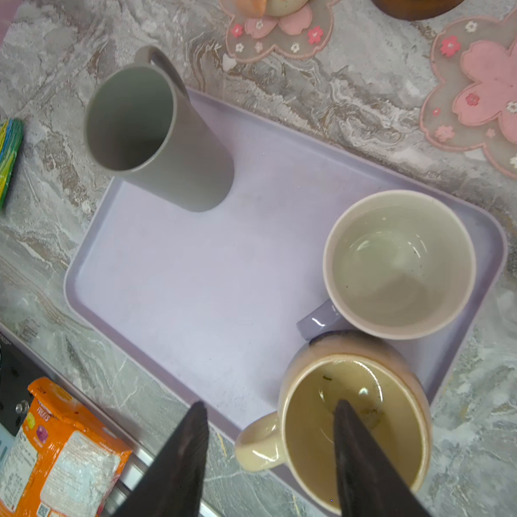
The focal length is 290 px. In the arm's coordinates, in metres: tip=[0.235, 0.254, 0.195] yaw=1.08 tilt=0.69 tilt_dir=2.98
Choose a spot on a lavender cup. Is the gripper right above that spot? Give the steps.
Lavender cup: at (400, 264)
Spot straight below the gripper: (303, 364)
Gap right in the image ≈ 0.076 m
Gap up in the image ≈ 0.066 m
Image right, in the arm's axes = (cos(yaw), sin(yaw)) = (cos(1.08), sin(1.08)) = (0.471, 0.882)
Image up, in the arm's axes = (-sin(yaw), cos(yaw)) = (-0.882, 0.471)
Move = gap right × image right + gap up × image up = 0.076 × (0.471, 0.882) + 0.066 × (-0.882, 0.471) = (-0.022, 0.098) m
New position = tip + move = (0.235, 0.254) + (-0.022, 0.098) = (0.213, 0.352) m
Distance to move = √((-0.022)² + 0.098²) = 0.100 m
Lined up (within 0.02 m)? 0.100 ≥ 0.02, so no
